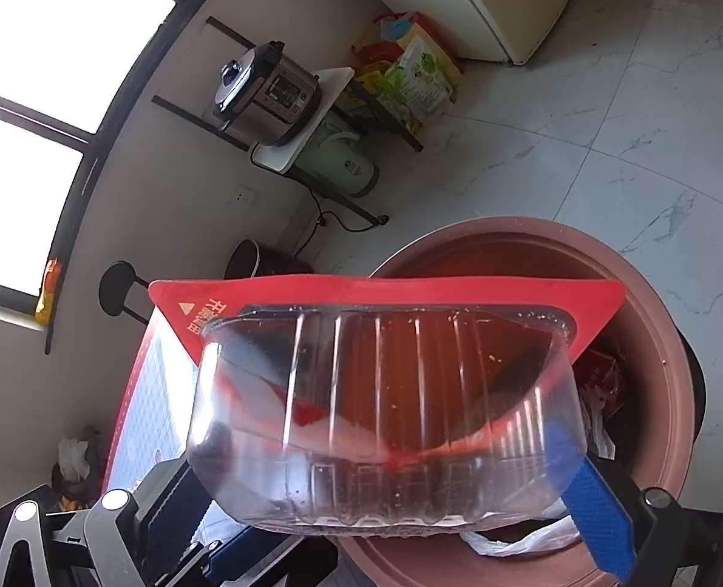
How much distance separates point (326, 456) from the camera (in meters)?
0.076

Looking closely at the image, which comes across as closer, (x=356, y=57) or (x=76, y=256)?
(x=76, y=256)

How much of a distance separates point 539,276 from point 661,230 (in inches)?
29.54

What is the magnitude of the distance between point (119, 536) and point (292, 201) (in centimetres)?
155.0

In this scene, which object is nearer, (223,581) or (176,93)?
(223,581)

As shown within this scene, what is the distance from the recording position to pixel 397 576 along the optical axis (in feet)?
0.631

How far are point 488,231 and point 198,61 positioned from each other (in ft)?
4.251

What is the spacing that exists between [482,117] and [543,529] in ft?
4.057

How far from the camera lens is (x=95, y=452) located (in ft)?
3.869

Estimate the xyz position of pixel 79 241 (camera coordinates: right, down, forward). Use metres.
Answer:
(-1.022, -0.203, 1.060)

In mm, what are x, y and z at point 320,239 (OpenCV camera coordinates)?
(-166, -221, 1510)

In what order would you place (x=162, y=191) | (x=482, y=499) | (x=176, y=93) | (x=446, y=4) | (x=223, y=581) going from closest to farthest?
(x=482, y=499)
(x=223, y=581)
(x=446, y=4)
(x=176, y=93)
(x=162, y=191)

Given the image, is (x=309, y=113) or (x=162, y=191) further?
(x=162, y=191)

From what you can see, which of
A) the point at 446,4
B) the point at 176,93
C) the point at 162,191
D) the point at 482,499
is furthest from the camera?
the point at 162,191

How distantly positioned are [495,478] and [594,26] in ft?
5.016

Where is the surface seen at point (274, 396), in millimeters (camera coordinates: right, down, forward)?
(-21, 24, 83)

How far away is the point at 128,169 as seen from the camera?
107.6cm

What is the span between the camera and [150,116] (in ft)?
3.398

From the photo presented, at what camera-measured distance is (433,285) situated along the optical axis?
0.095 meters

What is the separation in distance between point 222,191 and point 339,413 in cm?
141.9

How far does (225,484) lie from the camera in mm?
78

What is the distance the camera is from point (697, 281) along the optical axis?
58.2 centimetres

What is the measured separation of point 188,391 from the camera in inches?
14.37
